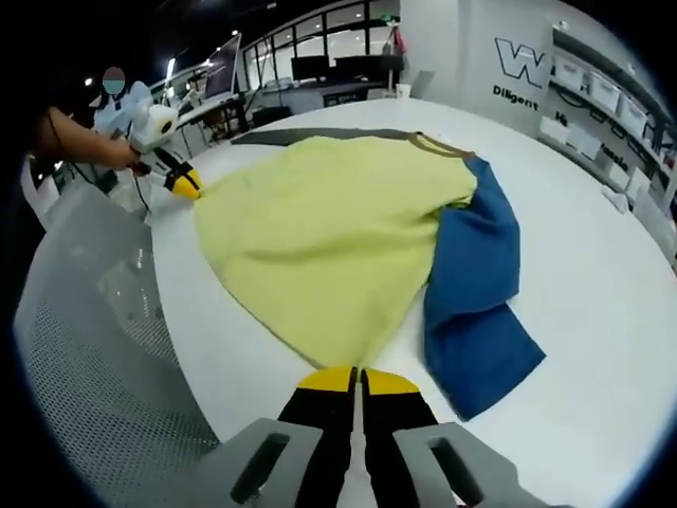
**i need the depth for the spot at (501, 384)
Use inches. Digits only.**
4.4

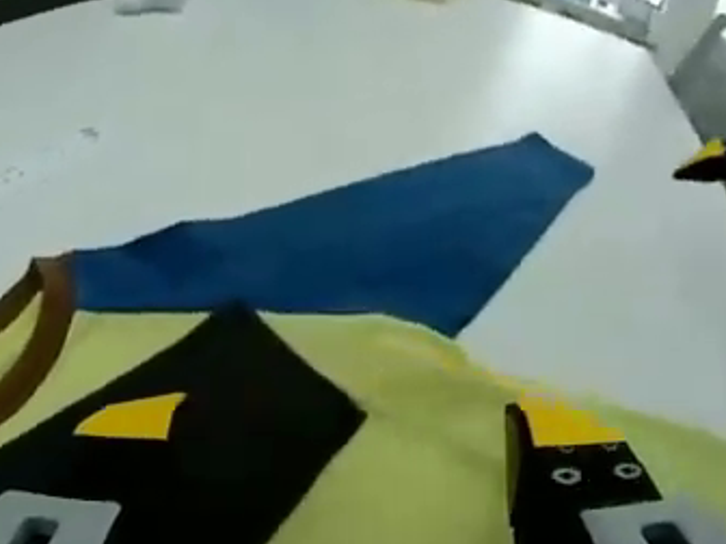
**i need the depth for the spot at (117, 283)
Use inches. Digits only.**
8.5

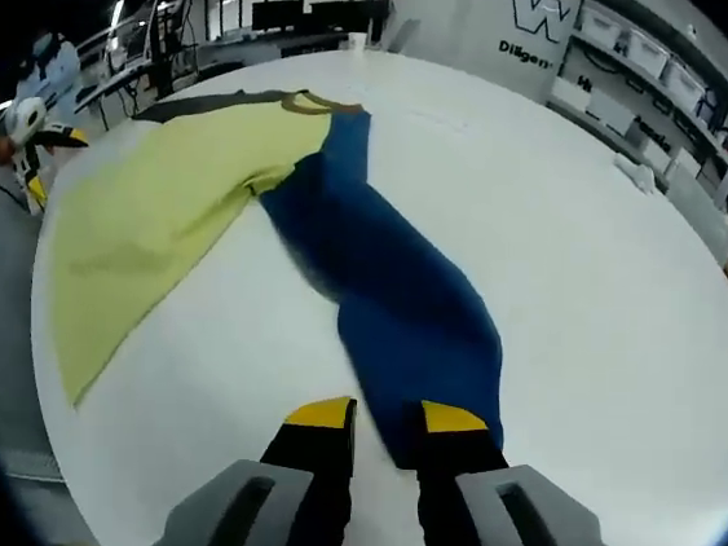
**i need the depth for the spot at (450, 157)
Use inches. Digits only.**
11.0

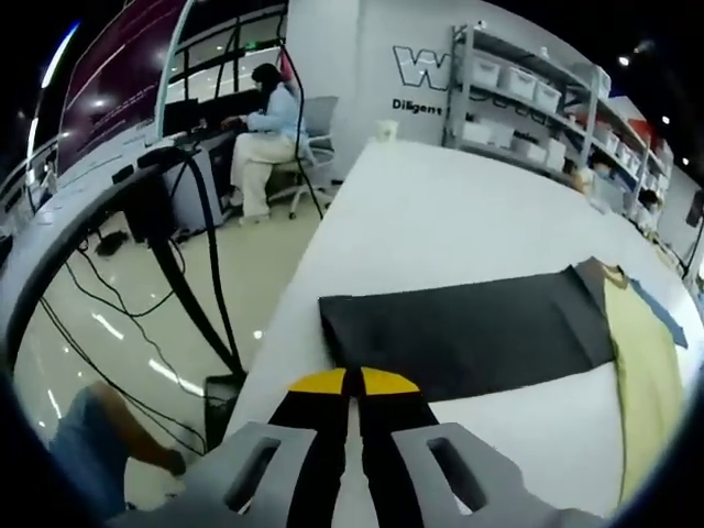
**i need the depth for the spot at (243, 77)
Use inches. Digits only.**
85.4

